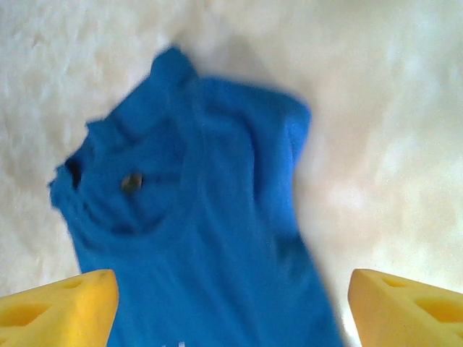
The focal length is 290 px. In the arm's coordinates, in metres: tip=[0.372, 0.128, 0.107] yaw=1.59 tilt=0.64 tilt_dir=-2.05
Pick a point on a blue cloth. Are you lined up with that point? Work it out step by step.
Blue cloth: at (201, 245)
Where the gripper would land, going straight down: (317, 213)
Gap right in the picture ~ -0.065 m
Gap up in the picture ~ -0.024 m
Picture right, in the arm's axes = (cos(yaw), sin(yaw)) = (cos(1.59), sin(1.59)) = (-0.019, 1.000)
Picture up, in the arm's axes = (-sin(yaw), cos(yaw)) = (-1.000, -0.019)
Move = gap right * picture right + gap up * picture up = -0.065 * (-0.019, 1.000) + (-0.024) * (-1.000, -0.019) = (0.025, -0.065) m
Target = tip + move = (0.372, 0.128) + (0.025, -0.065) = (0.397, 0.063) m
Distance to move = sqrt(0.025**2 + (-0.065)**2) = 0.070 m
Lined up (within 0.02 m)? 0.070 >= 0.02, so no
